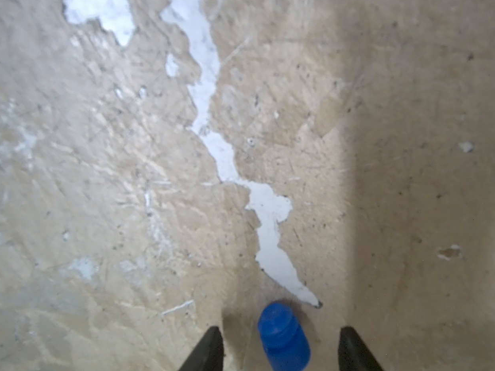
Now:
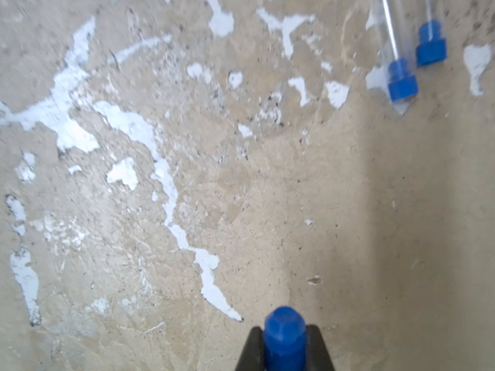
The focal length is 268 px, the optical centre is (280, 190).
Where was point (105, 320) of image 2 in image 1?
[94, 291]
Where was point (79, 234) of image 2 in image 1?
[26, 138]
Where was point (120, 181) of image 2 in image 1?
[95, 22]
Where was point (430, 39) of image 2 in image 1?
out of view
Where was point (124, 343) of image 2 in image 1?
[130, 326]
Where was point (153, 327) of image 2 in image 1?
[176, 307]
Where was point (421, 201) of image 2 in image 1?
out of view
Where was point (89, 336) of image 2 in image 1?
[71, 313]
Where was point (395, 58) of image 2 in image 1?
out of view
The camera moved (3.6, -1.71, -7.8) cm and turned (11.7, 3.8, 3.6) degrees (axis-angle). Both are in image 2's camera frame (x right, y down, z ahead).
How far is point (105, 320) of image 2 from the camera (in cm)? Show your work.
In image 1: (94, 291)
Lens distortion: small, but non-square pixels can throw off triangulation
Depth ~ 15.7 cm
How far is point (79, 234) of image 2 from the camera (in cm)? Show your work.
In image 1: (26, 138)
Lens distortion: small
Corrected for the turn = (26, 138) rotated by (-11.7, -3.8, -3.6) degrees = (-8, 209)
Disparity in x = -8 - 79 = -87 px
Pixels from centre = -8 - 280 = -288 px
Depth = (focal length * move right - pixels from centre * move ahead) / disparity = (268 * 3.6 - (-288) * (-7.8)) / (-87) = (964.8 - 2246.4) / (-87) = -1281.6 / (-87) = 14.7 cm
